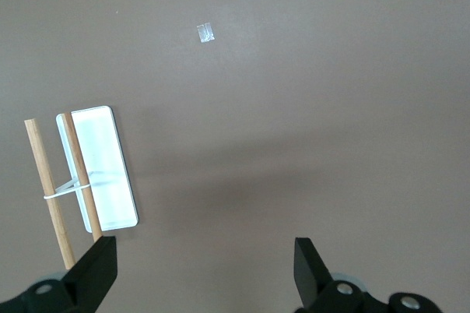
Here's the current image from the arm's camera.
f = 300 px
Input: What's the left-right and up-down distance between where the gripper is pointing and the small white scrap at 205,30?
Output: 2.7 centimetres to the left, 20.4 centimetres up
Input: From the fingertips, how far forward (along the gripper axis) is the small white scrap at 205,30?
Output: 38.7 centimetres
